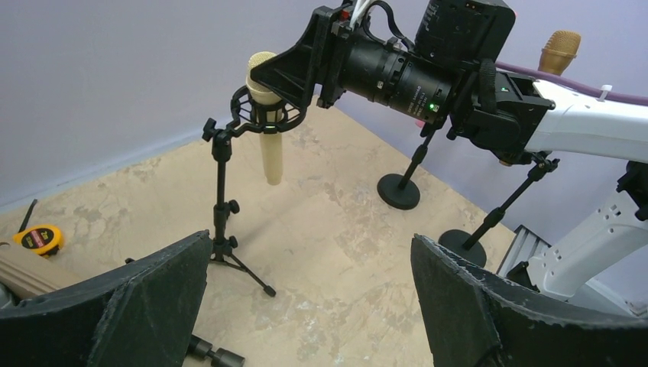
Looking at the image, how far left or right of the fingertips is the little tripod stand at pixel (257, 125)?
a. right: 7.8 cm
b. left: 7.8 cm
b

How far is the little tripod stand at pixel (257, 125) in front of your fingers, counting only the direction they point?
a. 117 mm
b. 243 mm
b

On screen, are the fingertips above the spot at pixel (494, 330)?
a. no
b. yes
b

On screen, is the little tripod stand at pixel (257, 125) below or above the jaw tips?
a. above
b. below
a

